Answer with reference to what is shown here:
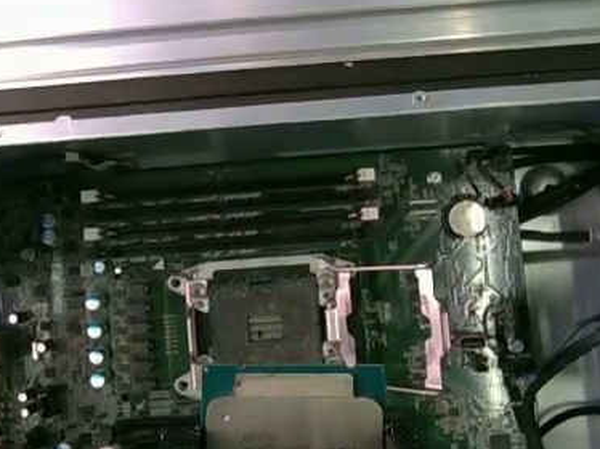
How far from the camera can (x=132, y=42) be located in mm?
369

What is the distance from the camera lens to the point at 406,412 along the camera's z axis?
1.152 feet

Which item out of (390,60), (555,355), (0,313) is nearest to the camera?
(390,60)

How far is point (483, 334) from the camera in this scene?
0.353 metres

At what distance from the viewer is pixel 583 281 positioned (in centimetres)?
37.3

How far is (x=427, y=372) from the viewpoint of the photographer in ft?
1.150

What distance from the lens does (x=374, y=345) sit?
0.351 metres

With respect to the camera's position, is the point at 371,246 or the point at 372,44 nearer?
the point at 371,246

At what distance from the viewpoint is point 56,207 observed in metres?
0.345

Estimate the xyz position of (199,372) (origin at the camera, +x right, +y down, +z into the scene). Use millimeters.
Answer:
(-54, 79, 338)

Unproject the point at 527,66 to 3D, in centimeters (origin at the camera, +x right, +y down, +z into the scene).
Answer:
(7.2, -5.1, 20.7)

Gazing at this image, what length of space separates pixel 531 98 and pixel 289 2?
20.8cm

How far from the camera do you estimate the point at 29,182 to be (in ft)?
1.126

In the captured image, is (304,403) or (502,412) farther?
(502,412)

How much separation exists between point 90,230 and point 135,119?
143mm

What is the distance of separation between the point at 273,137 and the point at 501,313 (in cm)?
16.2

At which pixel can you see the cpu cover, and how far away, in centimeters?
(430, 326), 35.3 centimeters

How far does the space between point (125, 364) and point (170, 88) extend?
19.4cm
